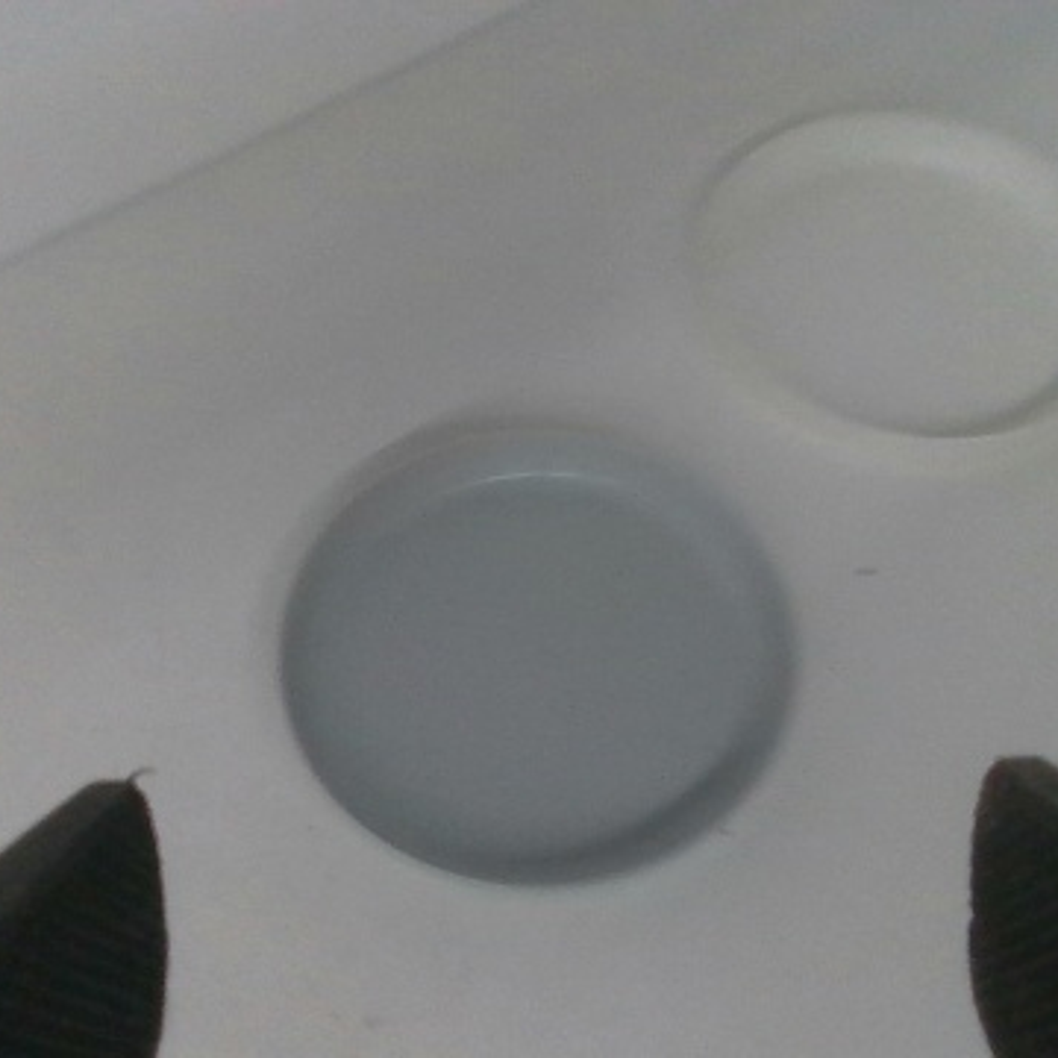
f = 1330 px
[request] Which object has the greater depth, the white bowl located at (x=906, y=271) or the pale grey bowl located at (x=536, y=648)?
[reply] The white bowl.
[request] width of the pale grey bowl located at (x=536, y=648)? A rough figure will do.
[reply] 19cm.
